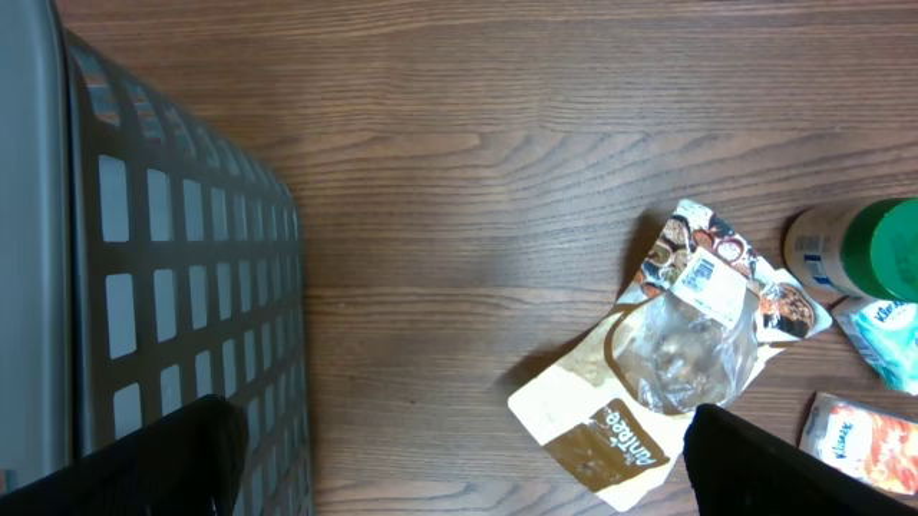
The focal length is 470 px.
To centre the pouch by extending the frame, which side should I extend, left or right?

right

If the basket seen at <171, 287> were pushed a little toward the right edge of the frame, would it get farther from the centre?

no

